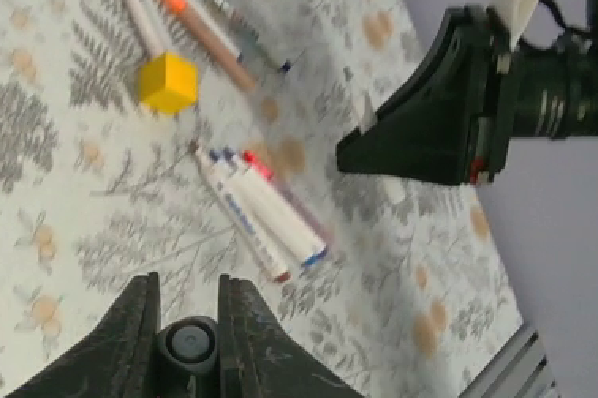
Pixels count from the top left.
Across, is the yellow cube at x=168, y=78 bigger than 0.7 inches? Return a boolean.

True

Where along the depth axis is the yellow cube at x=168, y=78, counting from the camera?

About 16 inches

